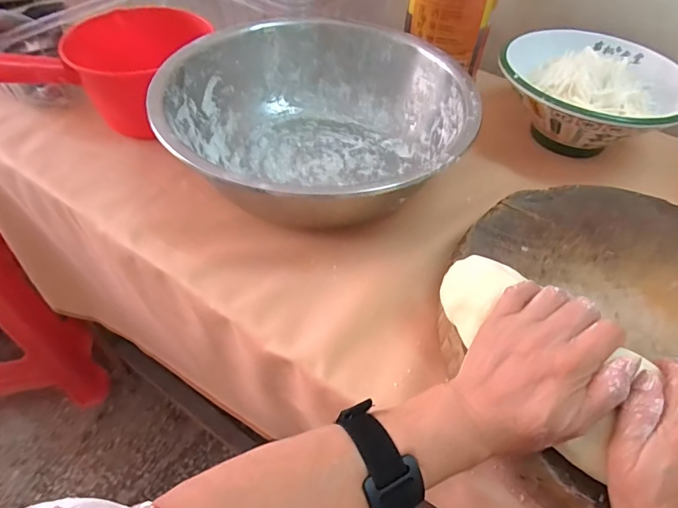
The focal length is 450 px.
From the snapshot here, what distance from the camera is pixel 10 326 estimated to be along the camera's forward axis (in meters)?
0.924

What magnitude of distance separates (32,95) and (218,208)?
0.326 metres

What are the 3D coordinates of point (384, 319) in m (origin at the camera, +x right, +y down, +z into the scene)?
(0.042, 0.060, 0.410)

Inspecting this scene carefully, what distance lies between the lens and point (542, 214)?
0.467 metres

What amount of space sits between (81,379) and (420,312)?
952 mm

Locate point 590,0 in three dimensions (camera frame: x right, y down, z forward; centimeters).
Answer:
(37.0, -37.3, 66.0)

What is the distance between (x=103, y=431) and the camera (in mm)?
1041

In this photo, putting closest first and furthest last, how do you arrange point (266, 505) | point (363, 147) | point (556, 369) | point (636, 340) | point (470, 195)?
point (266, 505) → point (556, 369) → point (636, 340) → point (470, 195) → point (363, 147)

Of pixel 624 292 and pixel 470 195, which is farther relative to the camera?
pixel 470 195

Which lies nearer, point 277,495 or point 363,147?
point 277,495

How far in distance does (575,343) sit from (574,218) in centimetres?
22.9

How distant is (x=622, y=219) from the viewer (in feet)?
1.527

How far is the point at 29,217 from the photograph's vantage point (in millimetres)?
641

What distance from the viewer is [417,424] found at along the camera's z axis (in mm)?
276

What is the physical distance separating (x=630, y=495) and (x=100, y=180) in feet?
1.910

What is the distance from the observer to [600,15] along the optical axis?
0.665 m

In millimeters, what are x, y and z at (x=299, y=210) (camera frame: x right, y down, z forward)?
(-39, -43, 447)

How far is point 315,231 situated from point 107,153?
0.303 metres

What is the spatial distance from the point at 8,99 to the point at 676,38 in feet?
3.027

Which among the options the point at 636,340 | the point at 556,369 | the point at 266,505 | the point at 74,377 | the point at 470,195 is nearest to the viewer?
the point at 266,505

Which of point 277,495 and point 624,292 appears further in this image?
point 624,292

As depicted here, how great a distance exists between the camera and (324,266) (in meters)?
0.459

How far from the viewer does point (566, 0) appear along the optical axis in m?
0.673
